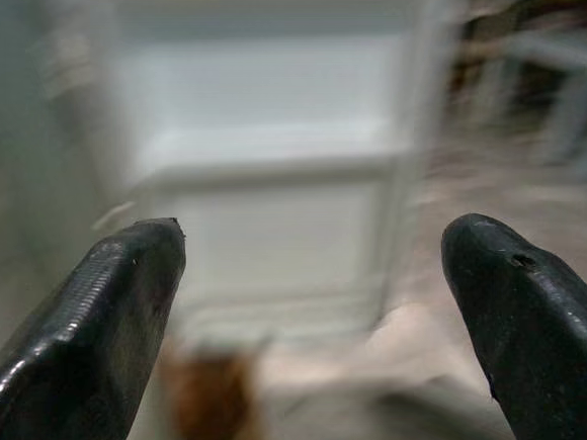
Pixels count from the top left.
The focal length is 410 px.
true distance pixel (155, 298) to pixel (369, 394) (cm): 90.0
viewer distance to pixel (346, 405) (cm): 86.9
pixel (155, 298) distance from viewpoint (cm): 8.2
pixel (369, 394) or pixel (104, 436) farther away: pixel (369, 394)
